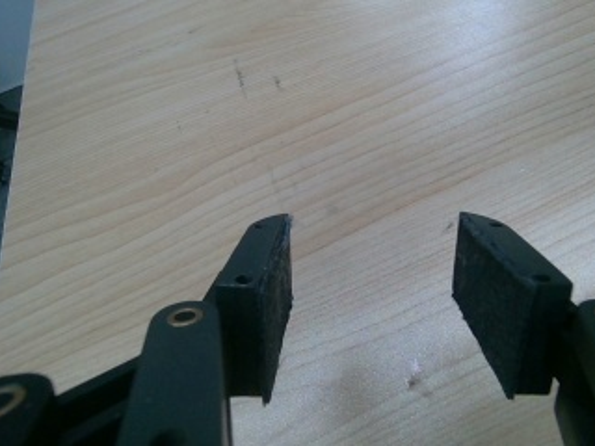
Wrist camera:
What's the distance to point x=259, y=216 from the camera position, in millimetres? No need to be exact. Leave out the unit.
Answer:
194
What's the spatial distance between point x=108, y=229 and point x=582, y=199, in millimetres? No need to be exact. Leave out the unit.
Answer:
221
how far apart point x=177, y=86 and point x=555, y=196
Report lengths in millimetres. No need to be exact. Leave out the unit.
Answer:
226
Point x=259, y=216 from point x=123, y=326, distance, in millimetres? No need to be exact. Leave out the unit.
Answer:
75
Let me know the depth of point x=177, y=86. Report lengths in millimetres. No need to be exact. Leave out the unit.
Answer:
266
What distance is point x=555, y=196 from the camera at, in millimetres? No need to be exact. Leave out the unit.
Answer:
159
